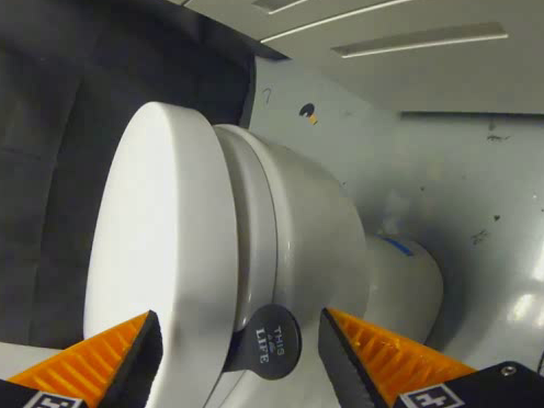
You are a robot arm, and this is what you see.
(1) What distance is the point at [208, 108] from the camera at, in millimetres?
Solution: 1104 mm
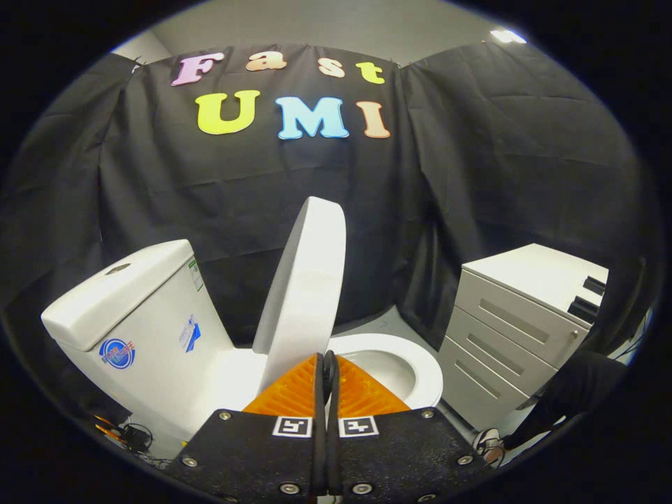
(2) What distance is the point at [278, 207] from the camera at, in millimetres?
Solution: 1013 mm
